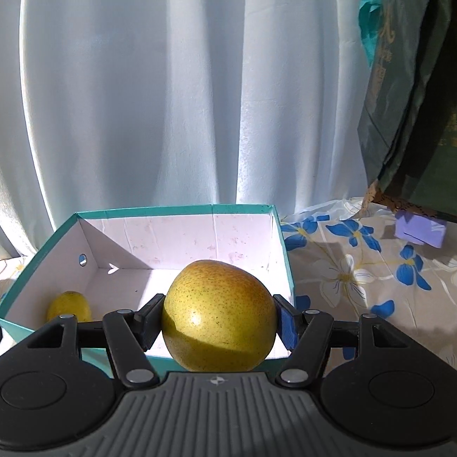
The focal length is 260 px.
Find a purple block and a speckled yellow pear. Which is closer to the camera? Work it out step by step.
Purple block: at (419, 230), depth ≈ 28.8 cm
Speckled yellow pear: at (217, 316), depth ≈ 9.9 cm
Compare the depths: 9.9 < 28.8
Closer: speckled yellow pear
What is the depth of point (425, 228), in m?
0.278
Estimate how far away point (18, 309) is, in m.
0.223
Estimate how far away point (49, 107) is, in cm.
29.2
